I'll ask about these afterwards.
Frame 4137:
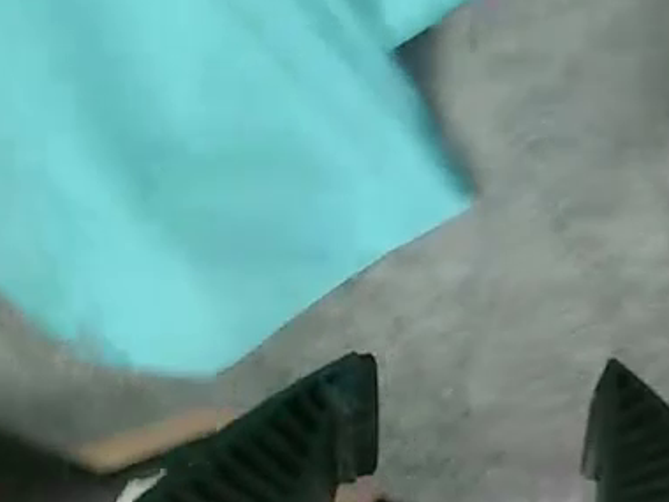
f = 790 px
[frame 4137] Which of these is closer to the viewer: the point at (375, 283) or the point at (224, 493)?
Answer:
point at (224, 493)
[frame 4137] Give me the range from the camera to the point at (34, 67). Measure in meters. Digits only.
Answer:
0.197
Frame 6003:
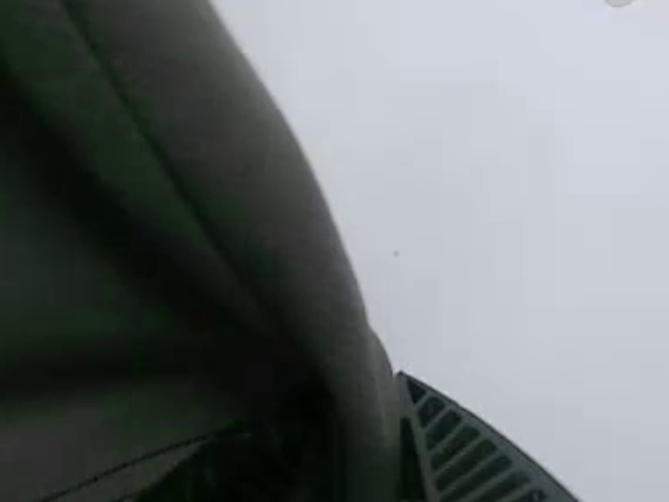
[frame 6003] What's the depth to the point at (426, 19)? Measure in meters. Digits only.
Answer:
0.474
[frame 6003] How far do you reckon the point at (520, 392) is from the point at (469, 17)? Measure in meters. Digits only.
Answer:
0.270
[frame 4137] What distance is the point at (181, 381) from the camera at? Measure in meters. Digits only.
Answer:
0.242
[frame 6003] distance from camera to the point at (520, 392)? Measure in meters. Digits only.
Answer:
0.570
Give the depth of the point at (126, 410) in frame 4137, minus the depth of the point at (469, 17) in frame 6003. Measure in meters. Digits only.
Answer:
-0.213
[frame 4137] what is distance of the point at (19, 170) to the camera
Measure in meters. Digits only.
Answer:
0.213
